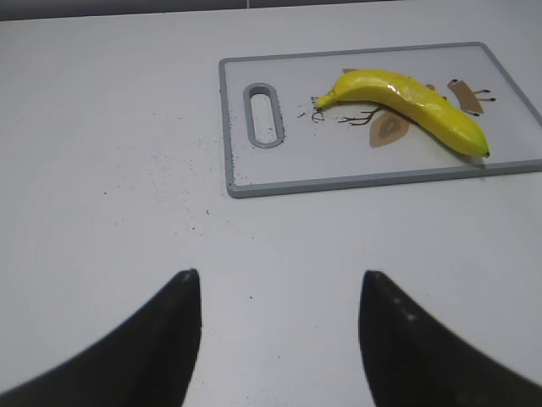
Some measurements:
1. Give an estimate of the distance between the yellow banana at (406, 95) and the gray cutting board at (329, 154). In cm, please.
11.0
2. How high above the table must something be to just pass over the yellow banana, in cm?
3.5
